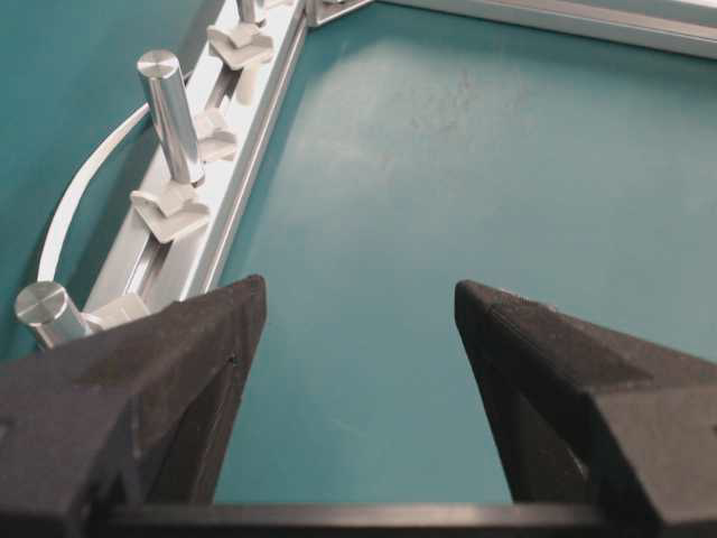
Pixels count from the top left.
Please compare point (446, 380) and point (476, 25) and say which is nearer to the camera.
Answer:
point (446, 380)
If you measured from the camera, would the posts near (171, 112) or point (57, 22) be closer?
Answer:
the posts near (171, 112)
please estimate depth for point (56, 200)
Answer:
27.4 centimeters
